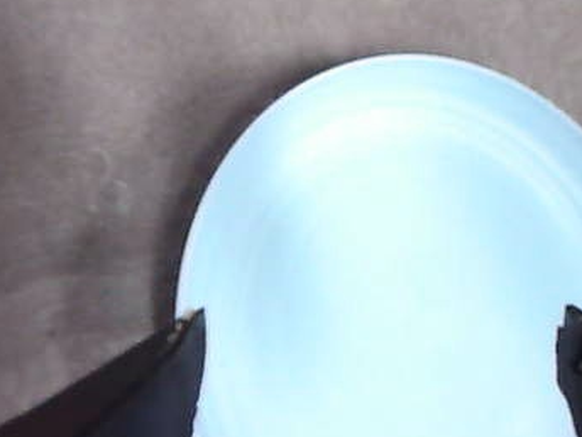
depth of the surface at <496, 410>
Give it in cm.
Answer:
About 28.3 centimeters.
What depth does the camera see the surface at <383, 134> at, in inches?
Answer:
About 11.6 inches.
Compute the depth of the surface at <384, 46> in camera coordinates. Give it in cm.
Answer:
About 31.9 centimeters.
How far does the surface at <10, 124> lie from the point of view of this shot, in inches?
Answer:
About 10.1 inches.
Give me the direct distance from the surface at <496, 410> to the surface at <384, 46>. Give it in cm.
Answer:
About 15.3 centimeters.
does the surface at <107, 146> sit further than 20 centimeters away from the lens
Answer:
Yes.
